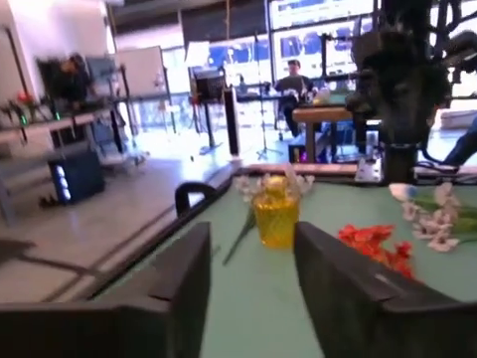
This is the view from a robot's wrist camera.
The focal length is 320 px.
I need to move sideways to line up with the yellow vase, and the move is 0.07 m right.
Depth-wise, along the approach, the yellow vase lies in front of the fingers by 0.35 m.
